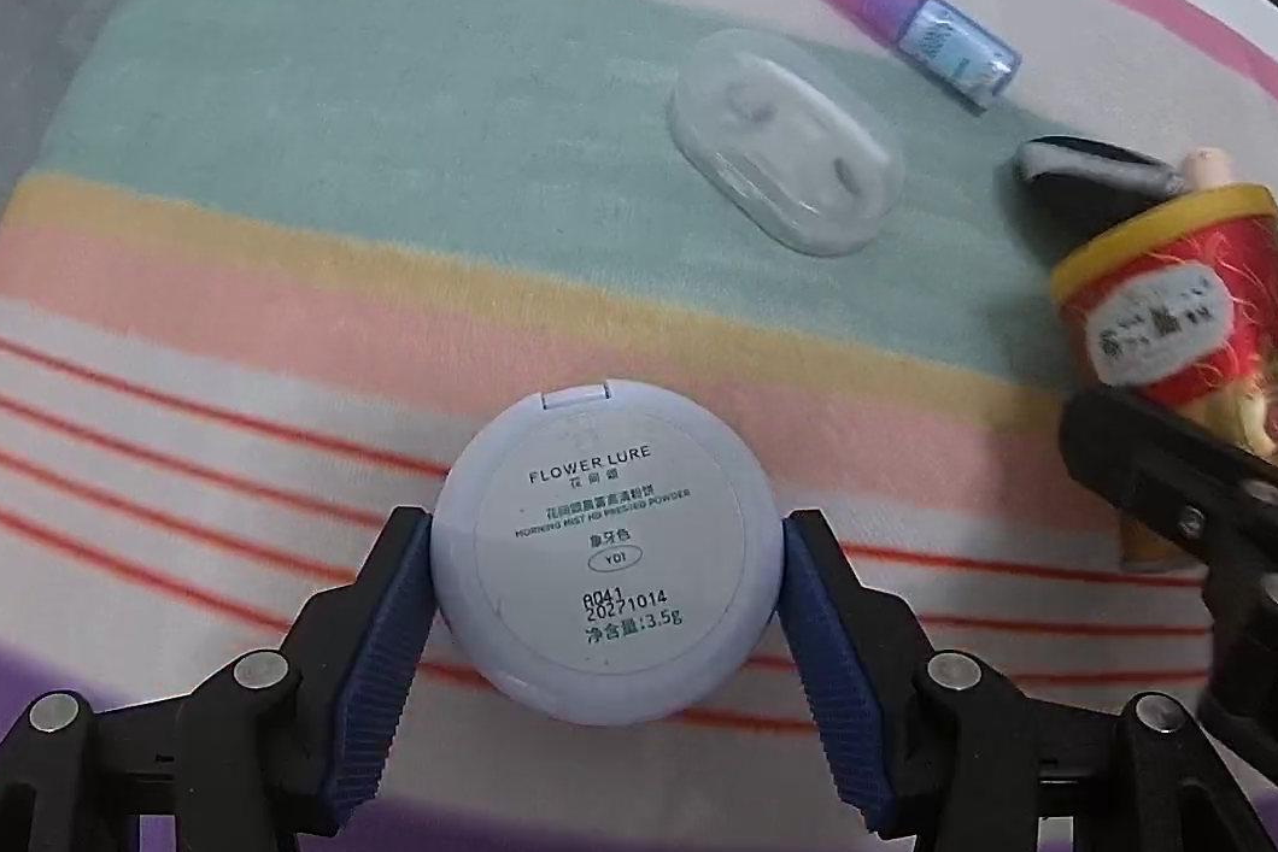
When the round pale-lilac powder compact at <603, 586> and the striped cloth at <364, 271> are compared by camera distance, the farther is the striped cloth.
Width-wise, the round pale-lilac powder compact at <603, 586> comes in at 5cm.
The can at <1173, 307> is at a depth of 11cm.
